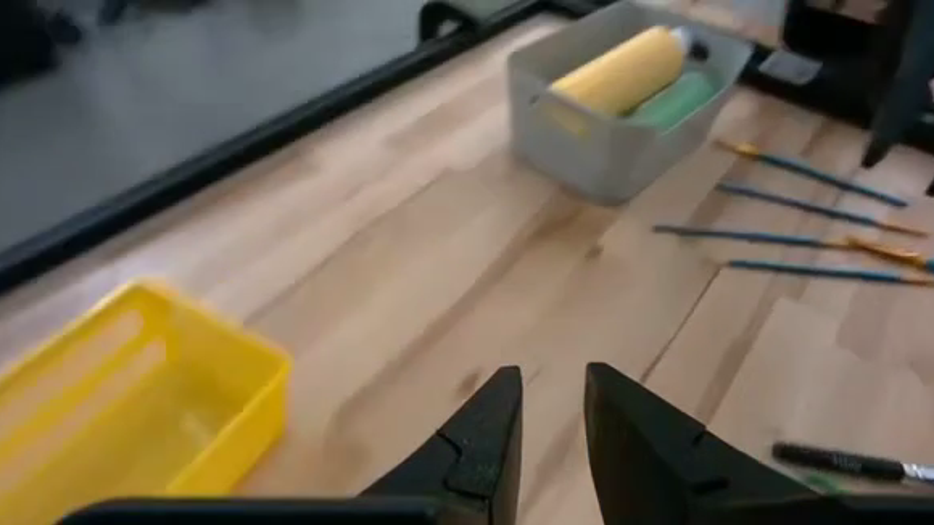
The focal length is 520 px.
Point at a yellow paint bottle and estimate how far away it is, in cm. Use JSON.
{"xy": [617, 81], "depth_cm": 41.7}
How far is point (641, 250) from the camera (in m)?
0.399
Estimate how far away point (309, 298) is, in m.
0.352
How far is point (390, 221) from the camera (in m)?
0.405
